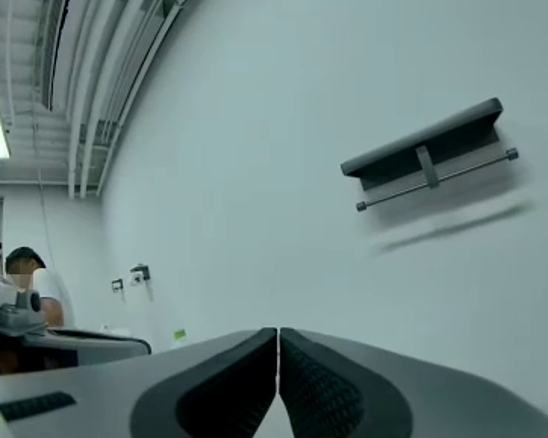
**Question:** Estimate the distance from the camera to the spot at pixel (x=74, y=153).
Options: 7.2 m | 3.9 m | 13.5 m | 2.1 m
**Answer:** 2.1 m

**Question:** What depth does the camera see the spot at pixel (x=379, y=134) at?
Options: 2.1 m | 0.2 m | 1.0 m | 0.4 m
**Answer:** 0.4 m

**Question:** Depth reading at the spot at pixel (x=171, y=28)?
Options: 1.3 m | 0.9 m
**Answer:** 1.3 m

**Question:** How far away from the viewer does the spot at pixel (x=146, y=140) sit?
Options: 0.5 m | 0.3 m | 1.5 m | 0.9 m
**Answer:** 1.5 m

**Question:** is the camera less than 0.7 m away from the spot at pixel (x=132, y=193)
Options: Yes | No
**Answer:** No

**Question:** camera to the spot at pixel (x=338, y=334) distance pls
Options: 1.3 m | 0.3 m | 0.5 m | 0.8 m
**Answer:** 0.5 m

**Question:** What distance is the spot at pixel (x=94, y=40) from the camera at?
Options: 1.0 m | 0.5 m | 0.2 m
**Answer:** 1.0 m

**Question:** Say how far the spot at pixel (x=132, y=193) is from the spot at pixel (x=338, y=334).
Options: 1.1 m | 1.9 m
**Answer:** 1.9 m

